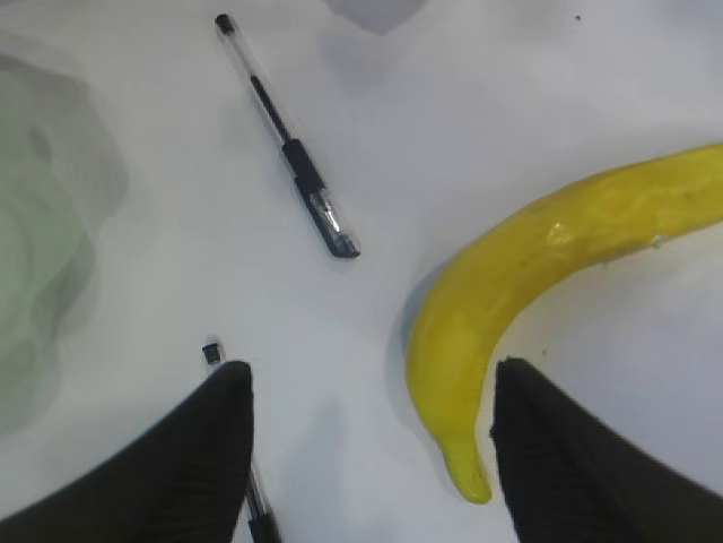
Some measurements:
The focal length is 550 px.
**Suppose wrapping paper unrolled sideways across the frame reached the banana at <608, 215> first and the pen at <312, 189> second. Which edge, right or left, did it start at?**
Right.

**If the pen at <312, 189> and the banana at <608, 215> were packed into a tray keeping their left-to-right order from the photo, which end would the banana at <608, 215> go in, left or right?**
Right.

